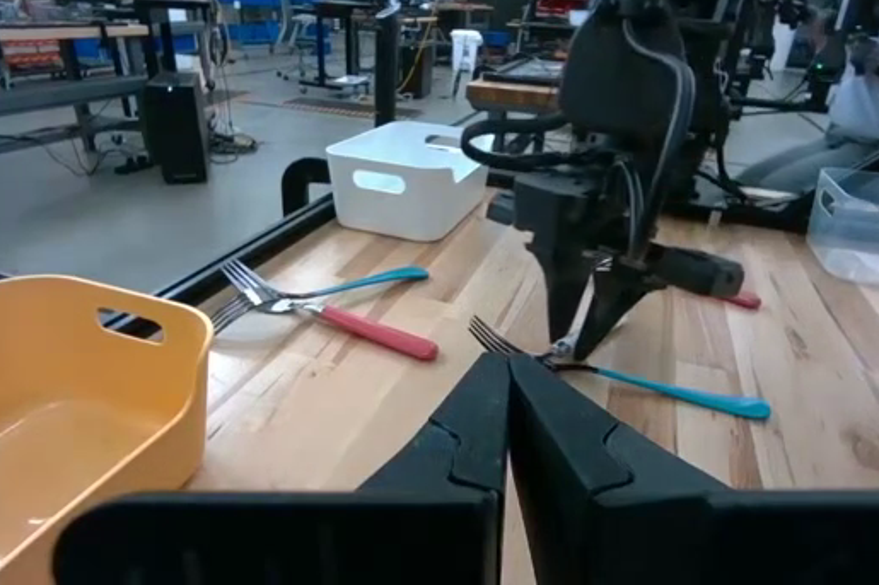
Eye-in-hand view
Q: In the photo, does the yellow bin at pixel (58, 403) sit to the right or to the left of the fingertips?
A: left
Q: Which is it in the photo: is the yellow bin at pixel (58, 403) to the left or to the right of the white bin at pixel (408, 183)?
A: left
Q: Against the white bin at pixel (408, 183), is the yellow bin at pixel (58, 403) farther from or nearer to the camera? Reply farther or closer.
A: closer
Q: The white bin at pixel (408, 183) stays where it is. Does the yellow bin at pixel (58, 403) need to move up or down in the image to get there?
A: up
